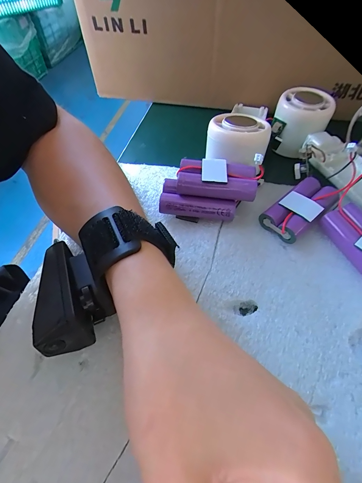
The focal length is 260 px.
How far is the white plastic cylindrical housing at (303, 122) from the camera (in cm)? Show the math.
Endpoints: (298, 86), (298, 158)
Physical size ~ 8.0 cm
Apparent size = 158 - 86 = 72 px
Depth = focal length * physical size / apparent size = 260 * 8.0 / 72 = 28.9 cm
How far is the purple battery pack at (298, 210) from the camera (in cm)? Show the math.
Endpoints: (280, 238), (334, 187)
Physical size ~ 6.4 cm
Apparent size = sqrt((334 - 280)**2 + (238 - 187)**2) = 74 px
Depth = focal length * physical size / apparent size = 260 * 6.4 / 74 = 22.5 cm
